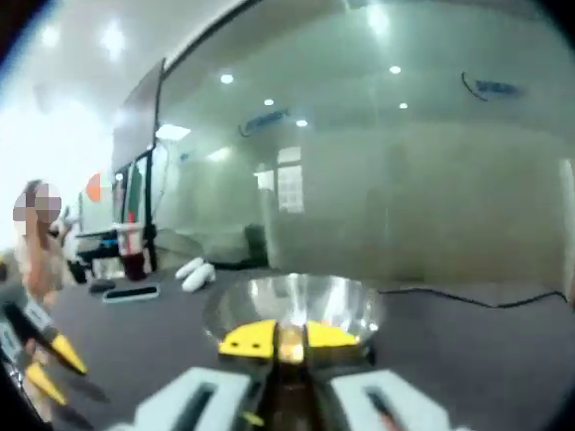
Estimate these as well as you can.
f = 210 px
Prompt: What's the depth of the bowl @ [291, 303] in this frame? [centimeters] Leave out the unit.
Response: 27.6

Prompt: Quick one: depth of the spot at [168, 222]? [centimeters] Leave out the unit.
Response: 120.5

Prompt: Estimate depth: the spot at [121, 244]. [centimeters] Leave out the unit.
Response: 50.7

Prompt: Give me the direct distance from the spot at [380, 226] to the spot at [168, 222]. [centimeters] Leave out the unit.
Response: 123.7

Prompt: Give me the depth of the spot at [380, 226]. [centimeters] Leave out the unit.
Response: 51.3

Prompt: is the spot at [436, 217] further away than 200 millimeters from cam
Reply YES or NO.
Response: YES

